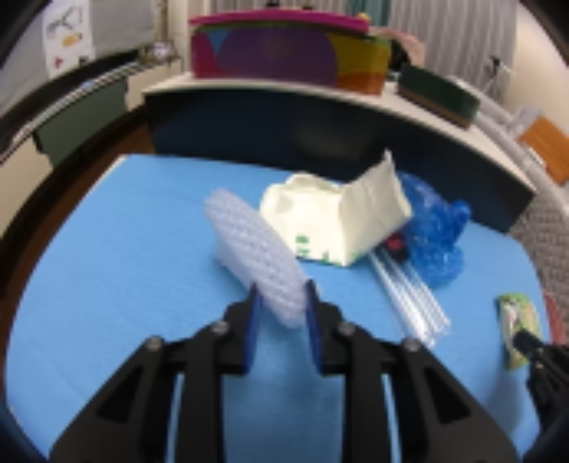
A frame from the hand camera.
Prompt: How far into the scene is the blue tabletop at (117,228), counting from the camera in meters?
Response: 0.18 meters.

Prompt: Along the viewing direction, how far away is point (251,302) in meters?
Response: 0.10 meters.

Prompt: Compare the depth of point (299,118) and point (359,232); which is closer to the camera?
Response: Point (359,232).

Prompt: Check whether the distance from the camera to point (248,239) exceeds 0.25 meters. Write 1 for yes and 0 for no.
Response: 0

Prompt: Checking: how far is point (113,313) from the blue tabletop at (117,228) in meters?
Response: 0.09 meters.

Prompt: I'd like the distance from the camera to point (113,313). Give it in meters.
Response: 0.12 meters.

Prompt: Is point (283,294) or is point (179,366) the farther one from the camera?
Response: Point (283,294).

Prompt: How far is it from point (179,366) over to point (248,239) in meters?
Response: 0.07 meters.

